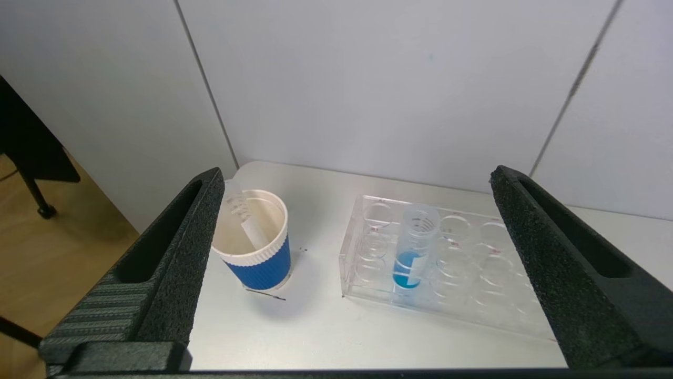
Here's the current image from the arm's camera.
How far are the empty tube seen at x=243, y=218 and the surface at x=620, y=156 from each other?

407 millimeters

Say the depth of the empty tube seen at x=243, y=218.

350 millimeters

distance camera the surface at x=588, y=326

73 millimeters

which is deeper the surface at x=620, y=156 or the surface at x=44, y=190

The surface at x=44, y=190

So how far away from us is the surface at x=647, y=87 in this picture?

305 millimeters

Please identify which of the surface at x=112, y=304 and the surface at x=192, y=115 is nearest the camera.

The surface at x=112, y=304

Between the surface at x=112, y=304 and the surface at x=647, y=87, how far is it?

422 millimeters

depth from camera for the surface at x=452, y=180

451 millimeters

